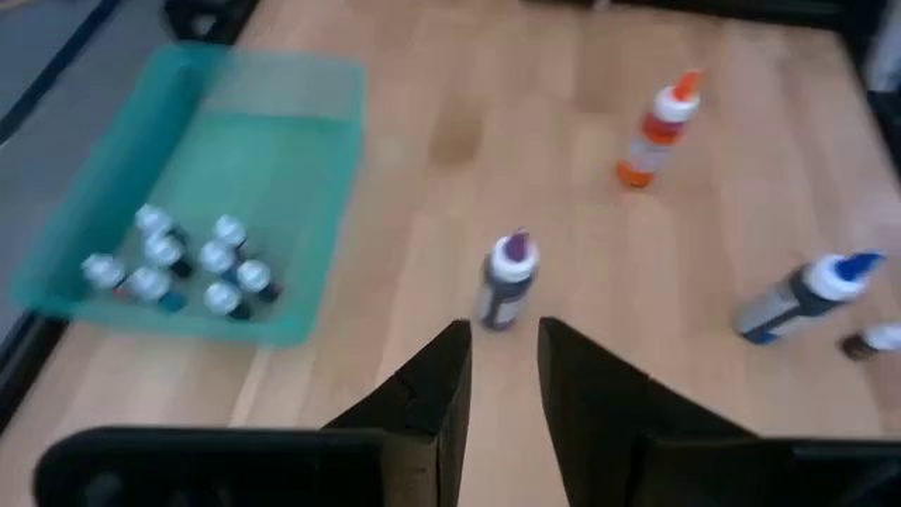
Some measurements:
- Would a hand coming straight in from the right edge of the frame pass the white-capped bottle at <223, 300>'s horizontal position before reaching the purple bottle at <511, 261>'s?
= no
- A box must be placed so both the blue-capped bottle at <827, 282> and the white-capped bottle at <223, 300> are to its right in the image. Which one should it sit just beside, the white-capped bottle at <223, 300> or the blue-capped bottle at <827, 282>?
= the white-capped bottle
- If the arm slides the purple bottle at <511, 261> to the left in the image, does that move it away from or toward the blue-capped bottle at <827, 282>?
= away from
